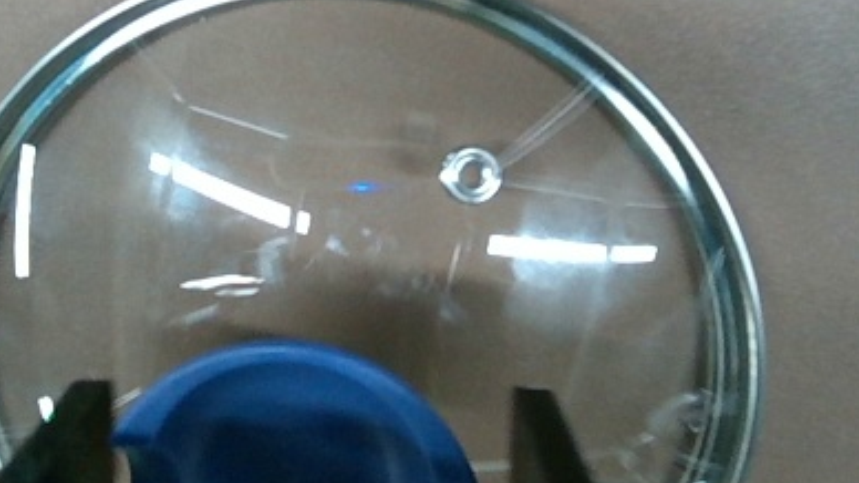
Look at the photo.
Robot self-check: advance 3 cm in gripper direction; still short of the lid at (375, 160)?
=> nope
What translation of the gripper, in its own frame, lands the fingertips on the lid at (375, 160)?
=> right by 1.2 cm, up by 5.4 cm, forward by 1.5 cm
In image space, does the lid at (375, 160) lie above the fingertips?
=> yep
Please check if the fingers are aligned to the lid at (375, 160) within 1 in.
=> nope
